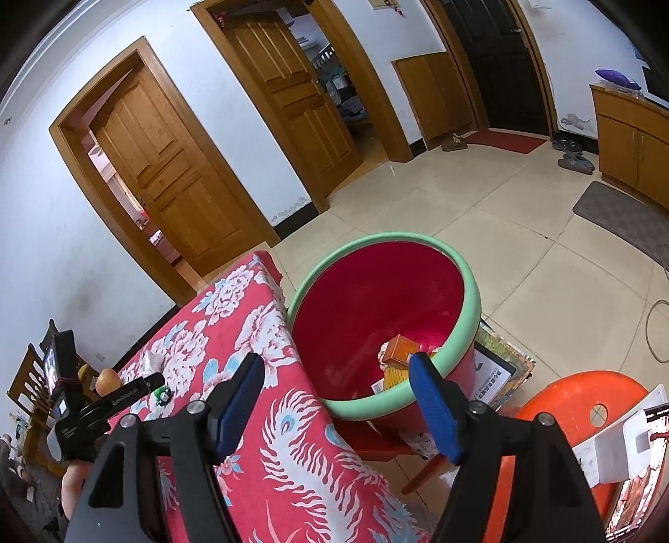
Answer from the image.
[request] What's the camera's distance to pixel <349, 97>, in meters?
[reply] 3.375
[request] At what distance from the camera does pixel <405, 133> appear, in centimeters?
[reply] 184.7
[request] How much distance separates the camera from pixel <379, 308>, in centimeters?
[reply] 42.4
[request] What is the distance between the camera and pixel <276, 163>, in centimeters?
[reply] 160.6
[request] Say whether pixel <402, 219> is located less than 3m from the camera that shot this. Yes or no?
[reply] Yes
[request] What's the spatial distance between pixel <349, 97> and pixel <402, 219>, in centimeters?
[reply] 345.1
